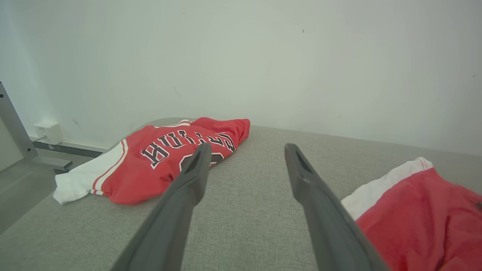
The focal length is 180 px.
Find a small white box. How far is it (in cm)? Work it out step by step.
Location: (47, 128)
Edge pixels: (44, 121), (53, 144)
Size in the image = sqrt((53 - 44)^2 + (144 - 121)^2) = 25 px
Actual size ≈ 10.6 cm
Depth = focal length * actual size / size in the image = 180 * 10.6 / 25 = 76.3 cm
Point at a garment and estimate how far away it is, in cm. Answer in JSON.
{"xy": [129, 175], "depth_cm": 24.0}
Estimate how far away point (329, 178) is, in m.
0.293
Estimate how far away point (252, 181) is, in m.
0.277
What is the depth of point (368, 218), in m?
0.206
